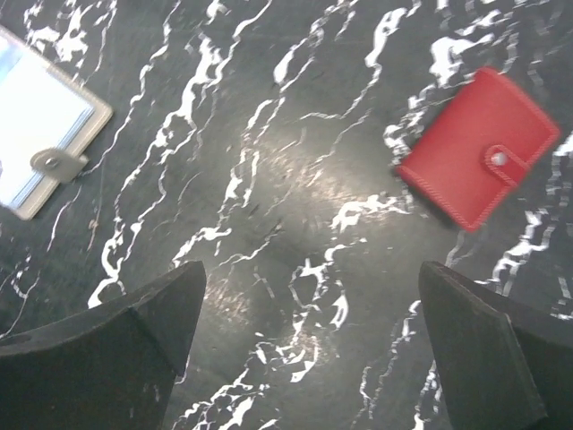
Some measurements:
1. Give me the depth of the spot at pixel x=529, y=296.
About 300 millimetres.
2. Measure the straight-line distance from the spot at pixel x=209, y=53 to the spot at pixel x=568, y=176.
About 304 millimetres.
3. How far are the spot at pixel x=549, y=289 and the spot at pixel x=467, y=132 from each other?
About 149 millimetres.
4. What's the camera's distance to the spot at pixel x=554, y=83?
About 301 millimetres.
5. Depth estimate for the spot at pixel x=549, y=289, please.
About 300 millimetres.
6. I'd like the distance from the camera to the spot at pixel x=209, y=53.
About 304 millimetres.
